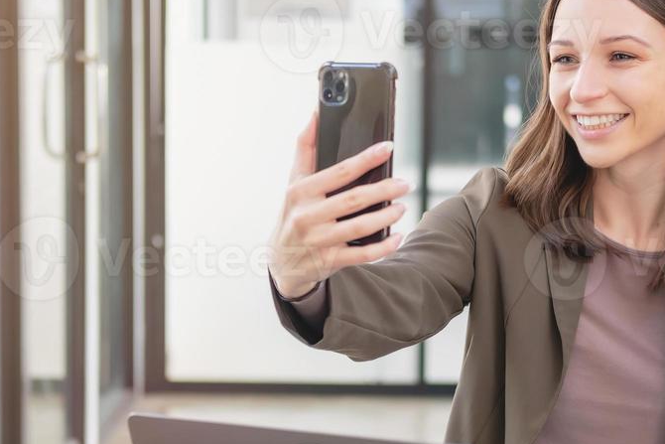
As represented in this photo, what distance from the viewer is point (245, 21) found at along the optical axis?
5.87m

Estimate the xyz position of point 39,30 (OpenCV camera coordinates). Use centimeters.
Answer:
(-79, -51, 391)

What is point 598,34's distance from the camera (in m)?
1.73

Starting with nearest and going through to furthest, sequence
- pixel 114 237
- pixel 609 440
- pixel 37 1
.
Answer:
pixel 609 440, pixel 37 1, pixel 114 237

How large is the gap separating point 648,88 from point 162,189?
14.2 ft

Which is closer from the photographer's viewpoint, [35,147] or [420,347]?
[35,147]

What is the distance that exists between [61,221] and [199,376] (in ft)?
6.39

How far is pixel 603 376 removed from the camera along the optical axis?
1709 mm

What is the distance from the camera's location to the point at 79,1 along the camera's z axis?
4.44m

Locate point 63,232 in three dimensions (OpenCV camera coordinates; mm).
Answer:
(-795, 33, 4256)

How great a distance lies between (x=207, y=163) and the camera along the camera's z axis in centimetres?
594

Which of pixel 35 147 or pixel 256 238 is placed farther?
pixel 256 238

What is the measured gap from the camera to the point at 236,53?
588 centimetres

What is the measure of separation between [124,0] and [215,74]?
1.86 ft

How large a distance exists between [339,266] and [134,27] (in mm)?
4394

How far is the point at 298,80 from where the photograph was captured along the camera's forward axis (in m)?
5.91

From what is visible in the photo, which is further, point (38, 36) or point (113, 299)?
point (113, 299)

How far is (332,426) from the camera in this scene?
538cm

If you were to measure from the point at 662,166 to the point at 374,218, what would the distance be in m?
0.60

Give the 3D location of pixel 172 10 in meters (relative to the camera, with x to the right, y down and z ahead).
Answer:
(-0.65, -0.86, 5.89)

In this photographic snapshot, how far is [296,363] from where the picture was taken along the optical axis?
605 cm

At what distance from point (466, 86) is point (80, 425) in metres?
2.19

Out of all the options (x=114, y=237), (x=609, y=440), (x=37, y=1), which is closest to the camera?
(x=609, y=440)
